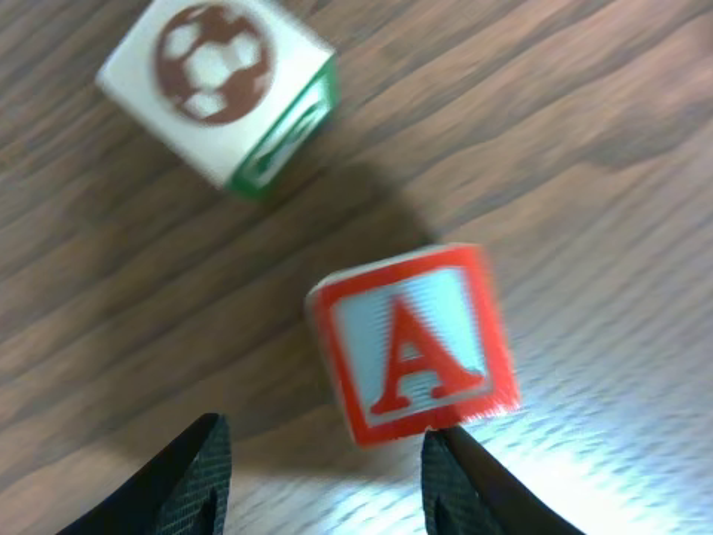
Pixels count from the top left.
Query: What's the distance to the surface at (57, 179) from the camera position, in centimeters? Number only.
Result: 11.2
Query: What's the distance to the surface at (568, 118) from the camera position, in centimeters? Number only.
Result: 11.3
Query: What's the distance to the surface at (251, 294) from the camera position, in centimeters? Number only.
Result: 11.3
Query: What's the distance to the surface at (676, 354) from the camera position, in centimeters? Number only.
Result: 11.5
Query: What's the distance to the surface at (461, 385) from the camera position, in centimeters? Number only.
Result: 8.6
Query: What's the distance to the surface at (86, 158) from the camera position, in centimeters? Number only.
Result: 11.2
